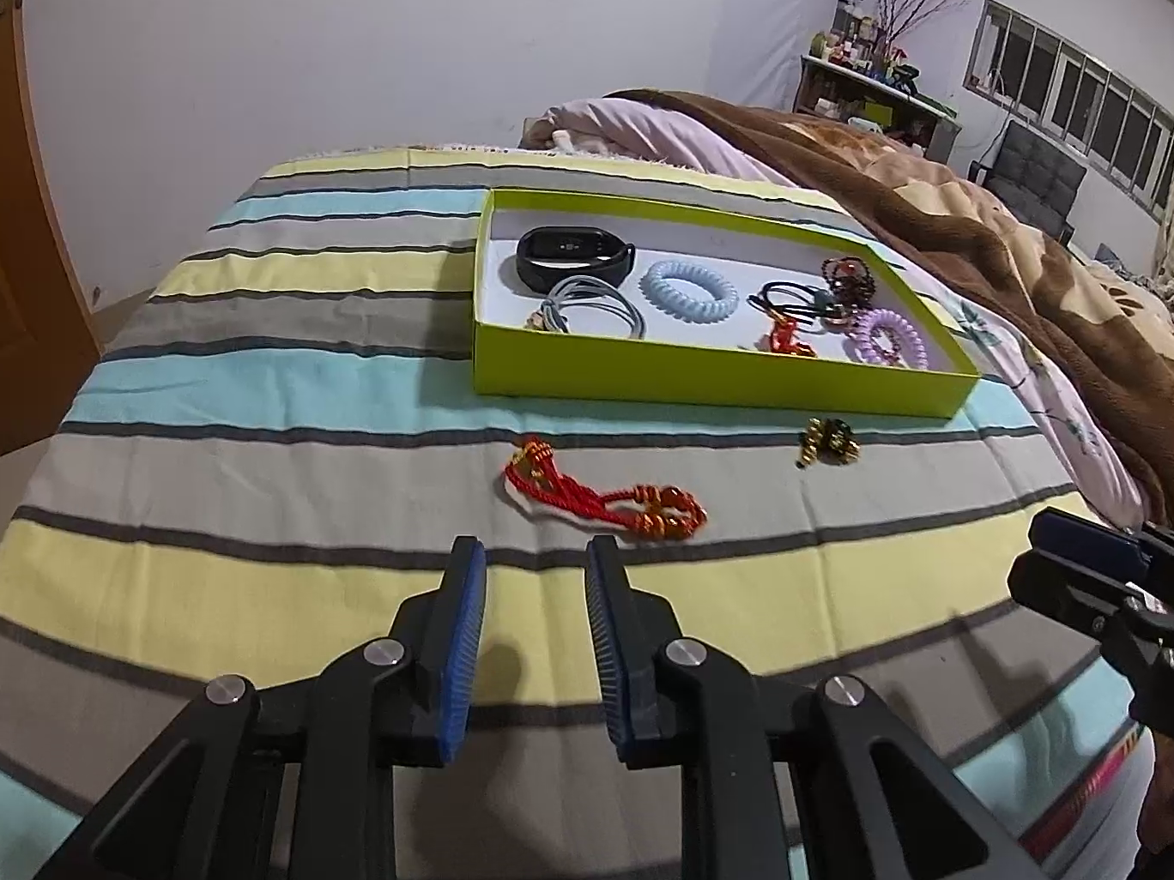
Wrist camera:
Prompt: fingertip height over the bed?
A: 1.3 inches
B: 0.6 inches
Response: A: 1.3 inches

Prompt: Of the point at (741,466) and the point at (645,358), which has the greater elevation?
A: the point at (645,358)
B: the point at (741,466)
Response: A: the point at (645,358)

